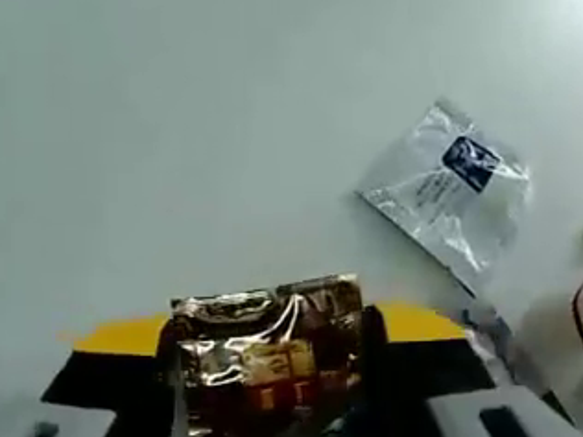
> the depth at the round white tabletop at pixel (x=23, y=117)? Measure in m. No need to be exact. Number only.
0.15
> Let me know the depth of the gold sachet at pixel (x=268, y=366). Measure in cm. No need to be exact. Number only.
12
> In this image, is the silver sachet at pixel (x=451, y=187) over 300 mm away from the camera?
Nope
